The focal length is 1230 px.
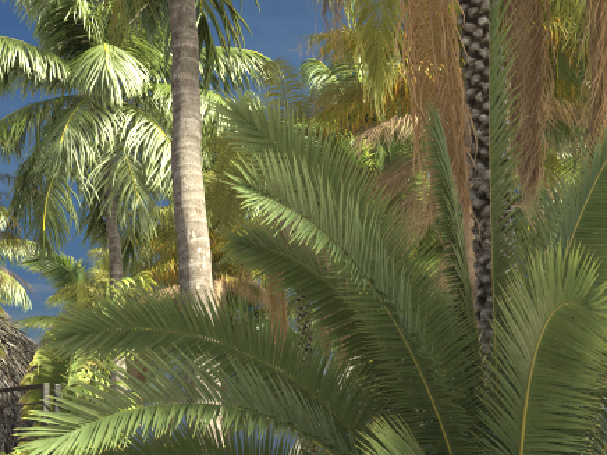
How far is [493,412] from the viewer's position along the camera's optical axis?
6.41m

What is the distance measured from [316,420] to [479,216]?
3345 millimetres

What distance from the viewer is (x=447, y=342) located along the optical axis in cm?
649

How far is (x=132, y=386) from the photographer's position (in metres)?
5.32

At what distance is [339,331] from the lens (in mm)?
7205

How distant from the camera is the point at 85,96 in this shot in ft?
104

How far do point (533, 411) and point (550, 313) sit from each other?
813mm

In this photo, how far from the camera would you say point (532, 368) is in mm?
5312

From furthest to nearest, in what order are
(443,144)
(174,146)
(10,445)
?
(10,445) > (174,146) > (443,144)

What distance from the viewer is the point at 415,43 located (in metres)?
8.47

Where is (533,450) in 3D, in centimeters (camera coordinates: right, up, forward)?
(106, -103, 566)

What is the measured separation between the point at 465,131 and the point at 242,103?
46.2ft

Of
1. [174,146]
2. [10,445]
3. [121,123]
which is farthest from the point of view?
[121,123]

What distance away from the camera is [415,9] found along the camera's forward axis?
27.8 ft

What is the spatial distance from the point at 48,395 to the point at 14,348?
2099cm

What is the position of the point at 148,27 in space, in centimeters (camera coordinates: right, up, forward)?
(-215, 279, 1721)

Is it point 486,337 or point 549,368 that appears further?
point 486,337

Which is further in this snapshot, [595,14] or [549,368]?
[595,14]

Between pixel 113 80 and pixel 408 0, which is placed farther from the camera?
pixel 113 80

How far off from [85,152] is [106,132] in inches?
48.7

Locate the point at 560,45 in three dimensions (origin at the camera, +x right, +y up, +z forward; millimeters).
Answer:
(4306, 3056, 20567)

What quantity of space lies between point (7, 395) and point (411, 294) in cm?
1804

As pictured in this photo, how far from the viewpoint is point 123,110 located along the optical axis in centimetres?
3245
